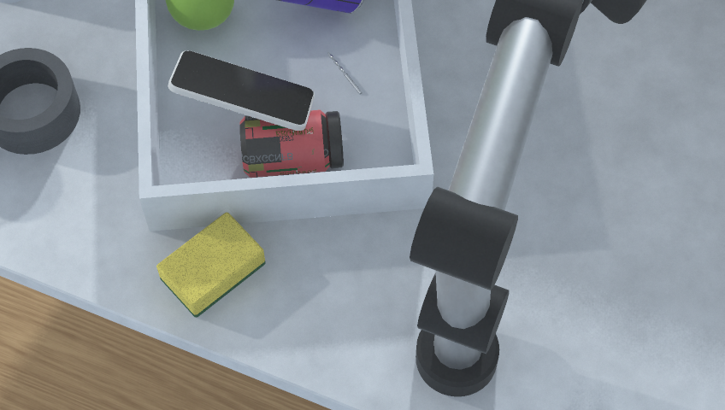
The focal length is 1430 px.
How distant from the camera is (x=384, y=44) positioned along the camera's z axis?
162.2 centimetres

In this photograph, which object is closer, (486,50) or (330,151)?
(330,151)

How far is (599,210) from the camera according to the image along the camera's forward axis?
1527 millimetres

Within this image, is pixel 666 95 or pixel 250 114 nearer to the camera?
pixel 250 114

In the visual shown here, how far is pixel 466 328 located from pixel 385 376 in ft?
0.54

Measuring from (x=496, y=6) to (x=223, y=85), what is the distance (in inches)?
14.46

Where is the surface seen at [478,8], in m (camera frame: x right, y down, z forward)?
(0.133, -0.226, 1.648)

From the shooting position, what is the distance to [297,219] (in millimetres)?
1524

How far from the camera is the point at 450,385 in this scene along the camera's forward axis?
1404 mm

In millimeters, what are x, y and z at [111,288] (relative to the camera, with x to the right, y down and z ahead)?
(-260, 87, 1489)

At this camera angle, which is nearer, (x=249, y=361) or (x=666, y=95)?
(x=249, y=361)

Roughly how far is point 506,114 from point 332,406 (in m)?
0.41

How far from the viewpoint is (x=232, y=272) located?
1460 mm

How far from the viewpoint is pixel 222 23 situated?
1.64m

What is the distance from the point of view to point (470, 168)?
1.15 m

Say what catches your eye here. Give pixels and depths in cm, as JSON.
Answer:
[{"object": "phone", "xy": [242, 90], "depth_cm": 150.0}]

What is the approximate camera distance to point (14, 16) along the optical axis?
1647 mm

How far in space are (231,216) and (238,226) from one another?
0.01 m
